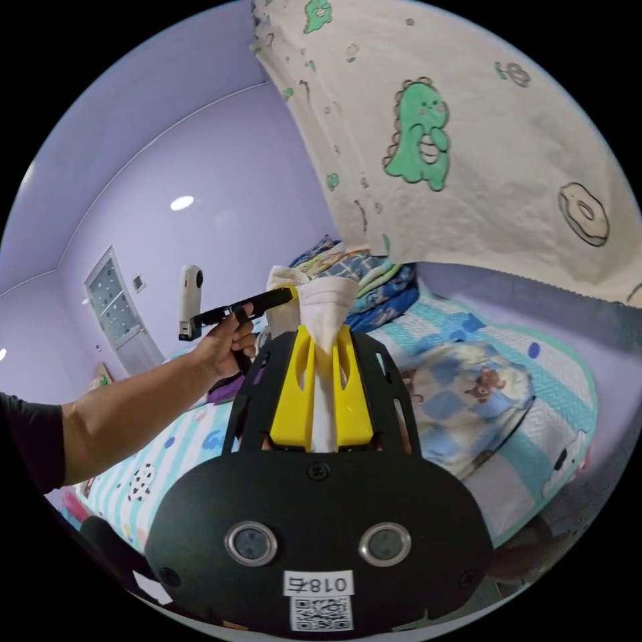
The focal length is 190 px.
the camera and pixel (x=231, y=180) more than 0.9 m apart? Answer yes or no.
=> yes
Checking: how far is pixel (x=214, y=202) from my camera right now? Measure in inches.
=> around 53.9 in
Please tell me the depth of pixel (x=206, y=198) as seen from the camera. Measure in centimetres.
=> around 133.8 cm
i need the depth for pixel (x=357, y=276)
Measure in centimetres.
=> around 86.9 cm
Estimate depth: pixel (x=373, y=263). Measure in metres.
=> around 0.865 m
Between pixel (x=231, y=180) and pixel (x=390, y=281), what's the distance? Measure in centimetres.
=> around 168.5 cm
